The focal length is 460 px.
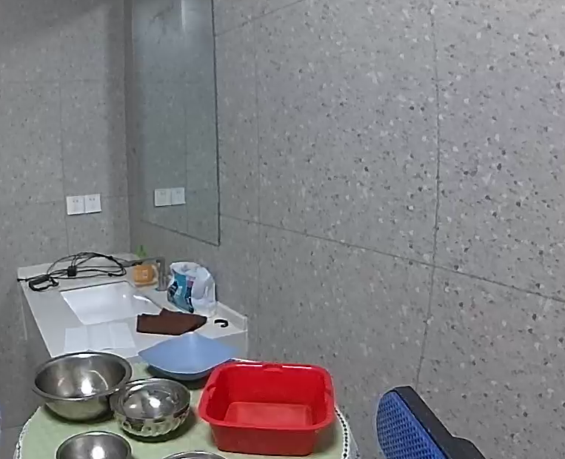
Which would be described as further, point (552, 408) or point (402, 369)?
point (402, 369)

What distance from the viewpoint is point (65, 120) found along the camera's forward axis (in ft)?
6.52

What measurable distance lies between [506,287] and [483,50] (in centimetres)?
39.9

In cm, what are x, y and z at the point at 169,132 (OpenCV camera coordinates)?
(-43.9, -39.3, 175.0)

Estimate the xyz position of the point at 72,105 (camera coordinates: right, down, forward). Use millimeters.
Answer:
(-1001, -626, 1998)

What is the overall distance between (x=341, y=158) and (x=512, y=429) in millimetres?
670

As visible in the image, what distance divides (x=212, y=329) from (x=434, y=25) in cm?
107.9

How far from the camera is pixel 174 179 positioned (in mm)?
1766

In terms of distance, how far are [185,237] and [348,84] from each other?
0.99m

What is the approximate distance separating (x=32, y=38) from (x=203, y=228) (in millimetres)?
1313

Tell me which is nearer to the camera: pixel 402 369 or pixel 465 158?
pixel 465 158

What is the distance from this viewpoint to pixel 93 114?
81.44 inches

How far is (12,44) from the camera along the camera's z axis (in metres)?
1.76

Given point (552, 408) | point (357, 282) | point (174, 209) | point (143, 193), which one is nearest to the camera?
point (552, 408)

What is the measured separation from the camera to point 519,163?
2.213ft

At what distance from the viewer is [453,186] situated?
792mm

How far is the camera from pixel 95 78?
204.8 cm

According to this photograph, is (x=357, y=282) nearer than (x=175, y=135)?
Yes

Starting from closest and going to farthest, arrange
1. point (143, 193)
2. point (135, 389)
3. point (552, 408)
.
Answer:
point (552, 408), point (135, 389), point (143, 193)

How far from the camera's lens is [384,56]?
0.87 meters

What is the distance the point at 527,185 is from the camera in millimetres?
668

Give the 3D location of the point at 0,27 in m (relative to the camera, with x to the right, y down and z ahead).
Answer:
(-1.284, -1.006, 1.713)

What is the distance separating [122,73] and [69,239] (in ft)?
2.94
